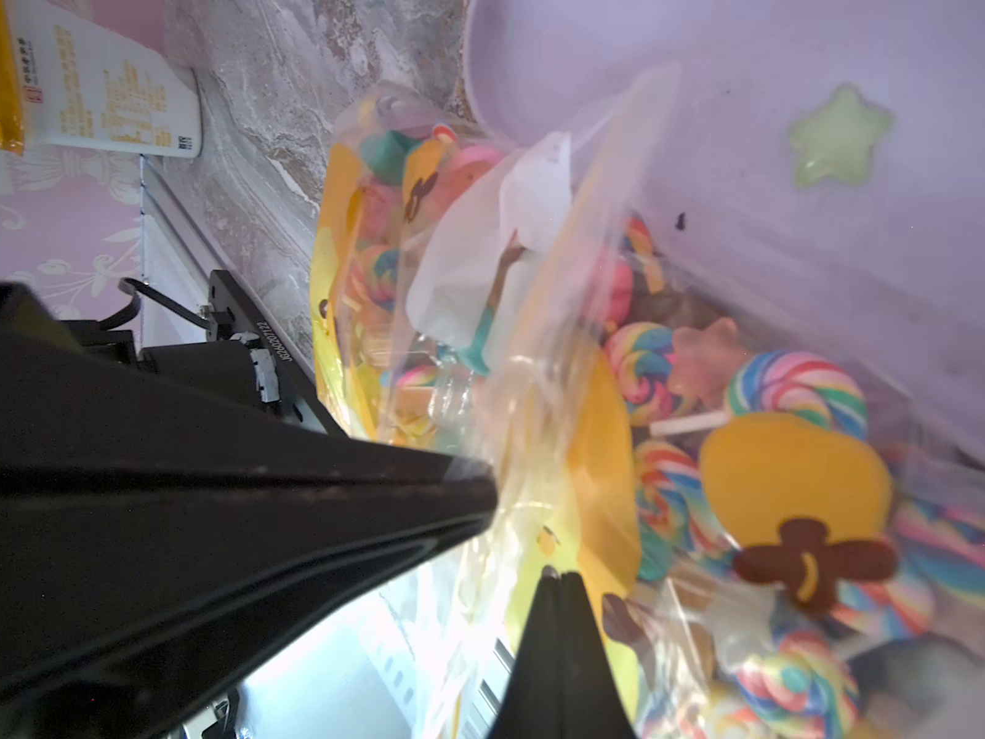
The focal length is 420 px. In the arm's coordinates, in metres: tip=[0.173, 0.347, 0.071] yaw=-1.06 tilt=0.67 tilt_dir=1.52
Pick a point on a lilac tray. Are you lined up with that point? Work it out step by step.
Lilac tray: pixel (969, 268)
Going straight down, the gripper lands at: (585, 568)
Offset right in the picture ≈ 0.073 m
Offset up in the picture ≈ 0.070 m
Picture right, in the arm's axes = (cos(yaw), sin(yaw)) = (cos(-1.06), sin(-1.06)) = (0.489, -0.872)
Picture up, in the arm's axes = (-sin(yaw), cos(yaw)) = (0.872, 0.489)
Move = offset right × picture right + offset up × picture up = 0.073 × (0.489, -0.872) + 0.070 × (0.872, 0.489) = (0.097, -0.029) m
Goal = tip + move = (0.173, 0.347) + (0.097, -0.029) = (0.270, 0.318) m
Distance to move = √(0.097² + (-0.029)²) = 0.101 m
Lined up (within 0.02 m)? 0.101 ≥ 0.02, so no
